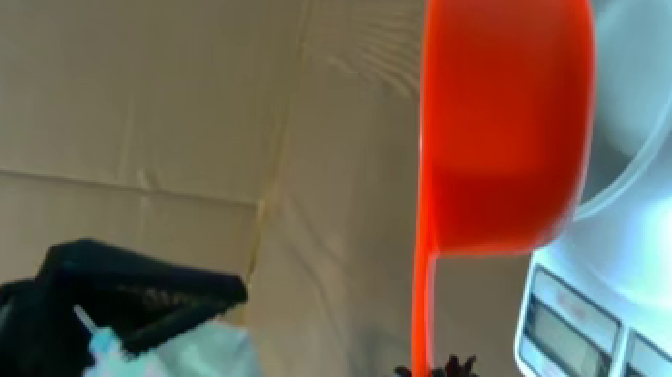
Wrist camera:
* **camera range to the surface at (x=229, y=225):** 104.0 centimetres.
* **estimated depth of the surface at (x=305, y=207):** 81.9 centimetres.
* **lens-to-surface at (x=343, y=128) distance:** 72.0 centimetres.
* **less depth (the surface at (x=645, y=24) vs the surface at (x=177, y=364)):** The surface at (x=645, y=24).
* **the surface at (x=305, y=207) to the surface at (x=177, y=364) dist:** 45.7 centimetres.
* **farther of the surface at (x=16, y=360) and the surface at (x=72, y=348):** The surface at (x=72, y=348).
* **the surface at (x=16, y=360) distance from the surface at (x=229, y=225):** 78.2 centimetres.
